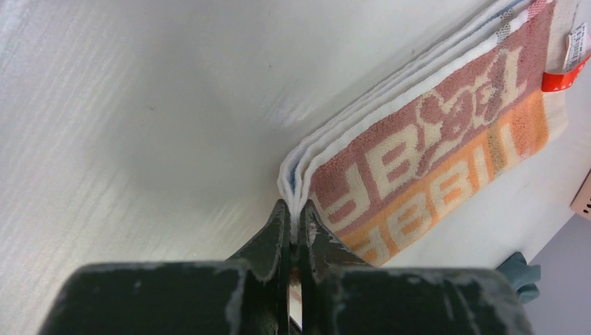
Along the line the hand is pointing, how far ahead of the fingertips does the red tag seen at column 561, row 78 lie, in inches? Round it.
The red tag seen at column 561, row 78: 4 inches.
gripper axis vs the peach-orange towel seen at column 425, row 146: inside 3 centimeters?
No.
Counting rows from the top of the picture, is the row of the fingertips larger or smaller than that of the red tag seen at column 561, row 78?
The row number is larger for the fingertips.
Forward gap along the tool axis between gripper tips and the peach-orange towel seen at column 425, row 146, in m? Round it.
0.04 meters.
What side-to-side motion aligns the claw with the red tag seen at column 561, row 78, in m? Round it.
Estimate: 0.18 meters to the right.
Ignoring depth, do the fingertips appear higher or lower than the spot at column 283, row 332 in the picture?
The fingertips are higher in the picture.
